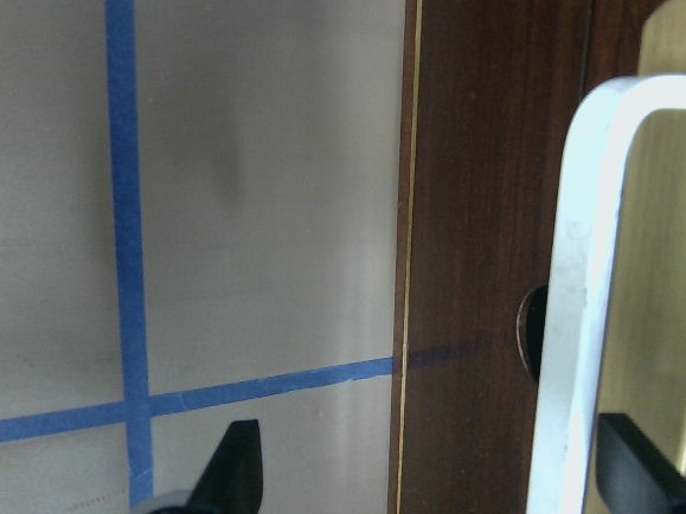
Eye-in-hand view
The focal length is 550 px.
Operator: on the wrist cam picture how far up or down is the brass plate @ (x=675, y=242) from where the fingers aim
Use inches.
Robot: Up 2.3 inches
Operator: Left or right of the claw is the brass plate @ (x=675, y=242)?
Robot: Right
